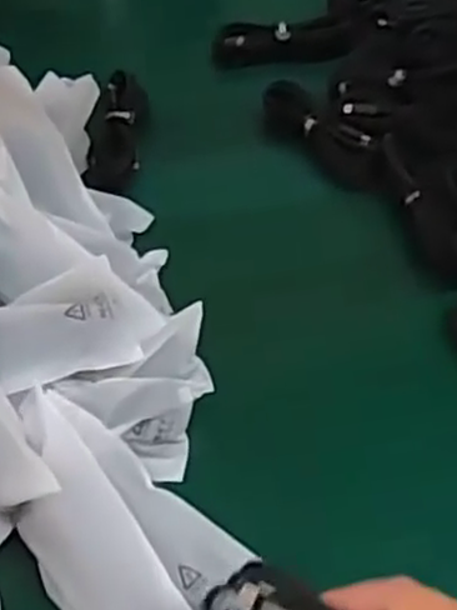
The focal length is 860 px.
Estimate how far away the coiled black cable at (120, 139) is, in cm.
63.6
